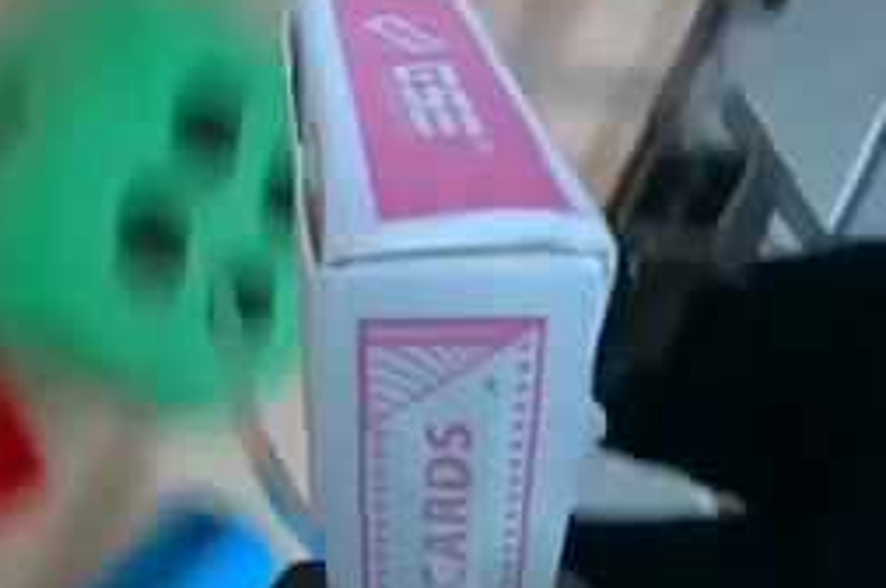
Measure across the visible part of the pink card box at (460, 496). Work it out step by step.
Real span: about 2.0 cm
Endpoints: (316, 503), (578, 492)
Apparent span = sqrt((578 - 316)^2 + (503 - 492)^2) = 262 px
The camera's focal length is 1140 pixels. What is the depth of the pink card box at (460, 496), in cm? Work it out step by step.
Depth = focal length * real span / apparent span = 1140 * 2.0 / 262 = 8.7 cm
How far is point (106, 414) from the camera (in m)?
0.32
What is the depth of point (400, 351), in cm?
8.0
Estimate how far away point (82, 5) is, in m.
0.23
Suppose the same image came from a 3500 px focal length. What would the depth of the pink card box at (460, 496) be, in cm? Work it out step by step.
Depth = focal length * real span / apparent span = 3500 * 2.0 / 262 = 26.7 cm
